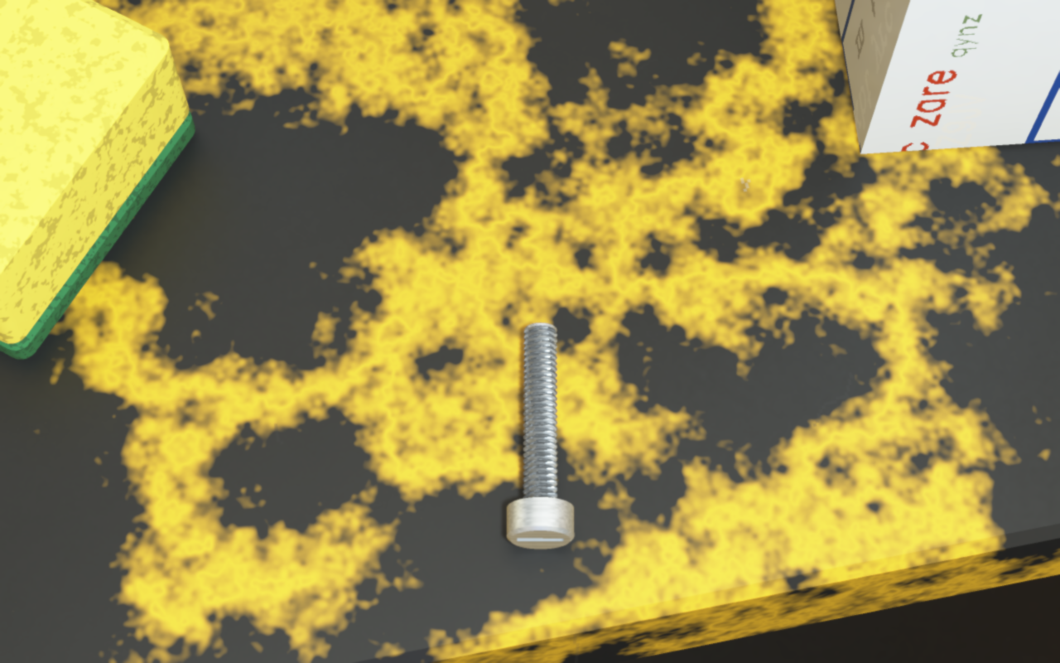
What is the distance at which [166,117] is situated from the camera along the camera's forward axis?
0.338 m

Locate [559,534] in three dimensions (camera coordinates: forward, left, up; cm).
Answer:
(31.2, -0.5, -3.4)

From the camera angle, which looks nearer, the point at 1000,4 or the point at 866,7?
the point at 1000,4

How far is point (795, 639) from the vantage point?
1.122m

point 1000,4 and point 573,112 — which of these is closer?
point 1000,4

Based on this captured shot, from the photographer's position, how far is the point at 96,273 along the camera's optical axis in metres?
0.341

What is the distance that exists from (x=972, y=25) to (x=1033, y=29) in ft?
0.037

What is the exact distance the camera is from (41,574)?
31.8 cm

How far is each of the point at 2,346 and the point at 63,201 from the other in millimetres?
31

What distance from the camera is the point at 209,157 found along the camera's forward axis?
0.351 metres

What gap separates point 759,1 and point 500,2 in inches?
2.00

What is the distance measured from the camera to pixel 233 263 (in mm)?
342

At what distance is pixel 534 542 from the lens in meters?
0.316

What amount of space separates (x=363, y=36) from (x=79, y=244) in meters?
0.071

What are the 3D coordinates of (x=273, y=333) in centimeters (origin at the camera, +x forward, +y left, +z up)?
(33.6, 4.6, 0.0)

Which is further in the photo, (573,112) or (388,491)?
(573,112)

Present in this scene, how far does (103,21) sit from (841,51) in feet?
0.458

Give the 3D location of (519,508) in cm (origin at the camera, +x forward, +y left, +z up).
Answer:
(31.2, 0.2, -3.0)

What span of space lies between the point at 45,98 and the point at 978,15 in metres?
0.159

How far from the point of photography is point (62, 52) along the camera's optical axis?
0.324 meters

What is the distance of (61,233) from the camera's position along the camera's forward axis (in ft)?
1.056
